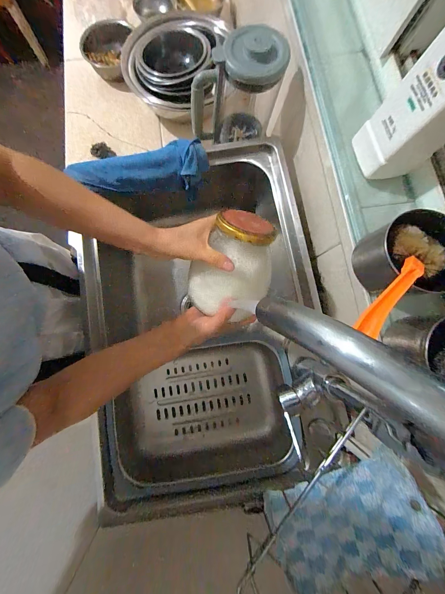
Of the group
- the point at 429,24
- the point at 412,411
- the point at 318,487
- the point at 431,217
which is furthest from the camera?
the point at 429,24

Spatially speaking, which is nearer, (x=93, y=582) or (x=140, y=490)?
(x=93, y=582)

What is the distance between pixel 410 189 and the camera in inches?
15.03

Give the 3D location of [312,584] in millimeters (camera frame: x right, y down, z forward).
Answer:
(71, 238, 239)

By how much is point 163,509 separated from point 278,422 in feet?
0.81

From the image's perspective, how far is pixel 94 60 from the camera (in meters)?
0.61

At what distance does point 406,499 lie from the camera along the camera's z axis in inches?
9.45

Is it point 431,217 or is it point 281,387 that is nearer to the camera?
point 431,217

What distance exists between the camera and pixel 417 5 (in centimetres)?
32.3

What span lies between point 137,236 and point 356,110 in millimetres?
517

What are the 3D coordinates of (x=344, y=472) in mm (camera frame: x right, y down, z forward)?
(108, 156, 253)

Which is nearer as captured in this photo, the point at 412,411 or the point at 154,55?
the point at 412,411

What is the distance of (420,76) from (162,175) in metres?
0.40

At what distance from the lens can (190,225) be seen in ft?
1.05

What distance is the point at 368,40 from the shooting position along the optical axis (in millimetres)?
395

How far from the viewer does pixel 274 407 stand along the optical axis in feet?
1.72

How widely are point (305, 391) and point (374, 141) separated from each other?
38.2cm

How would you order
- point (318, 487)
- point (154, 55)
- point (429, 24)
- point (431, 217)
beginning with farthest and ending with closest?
point (154, 55) → point (429, 24) → point (431, 217) → point (318, 487)

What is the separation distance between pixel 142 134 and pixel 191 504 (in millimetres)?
925

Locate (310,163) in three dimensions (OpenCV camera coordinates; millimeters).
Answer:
(167, -270, 466)

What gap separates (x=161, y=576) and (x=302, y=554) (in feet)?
0.75

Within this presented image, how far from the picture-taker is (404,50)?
1.205ft

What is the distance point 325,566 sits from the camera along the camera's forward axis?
0.24m
